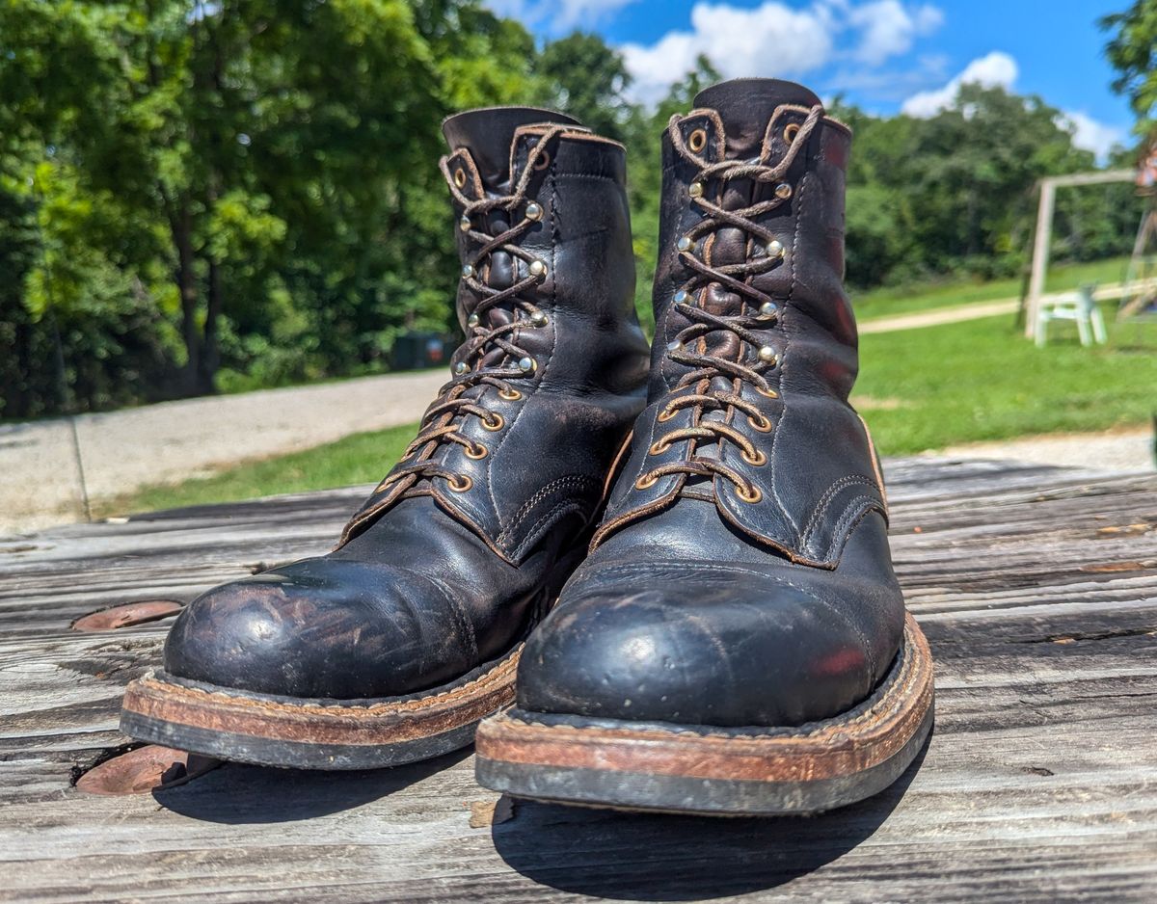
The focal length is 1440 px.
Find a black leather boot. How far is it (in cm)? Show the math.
Position in the image: (733, 519)
Opposite edges: (698, 809), (785, 86)
Size in the image = √((785 − 698)² + (809 − 86)²) = 728 px
Physical size ≈ 24.3 cm
Distance = focal length × physical size ÷ size in the image = 1440 × 24.3 ÷ 728 = 48.1 cm
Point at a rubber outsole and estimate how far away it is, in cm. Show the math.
Position in the image: (718, 754)
Opposite edges: (479, 778), (930, 730)
Size in the image = √((930 − 479)² + (778 − 730)²) = 454 px
Physical size ≈ 12.5 cm
Distance = focal length × physical size ÷ size in the image = 1440 × 12.5 ÷ 454 = 39.6 cm
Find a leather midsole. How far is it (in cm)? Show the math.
Position in the image: (727, 747)
Opposite edges: (480, 757), (925, 716)
Size in the image = √((925 − 480)² + (757 − 716)²) = 447 px
Physical size ≈ 12.4 cm
Distance = focal length × physical size ÷ size in the image = 1440 × 12.4 ÷ 447 = 39.9 cm
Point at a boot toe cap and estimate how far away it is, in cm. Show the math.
Position in the image: (698, 653)
Opposite edges: (524, 656), (885, 664)
Size in the image = √((885 − 524)² + (664 − 656)²) = 361 px
Physical size ≈ 10.5 cm
Distance = focal length × physical size ÷ size in the image = 1440 × 10.5 ÷ 361 = 41.9 cm
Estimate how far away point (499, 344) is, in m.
0.59
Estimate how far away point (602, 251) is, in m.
0.59
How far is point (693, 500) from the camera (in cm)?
49.5
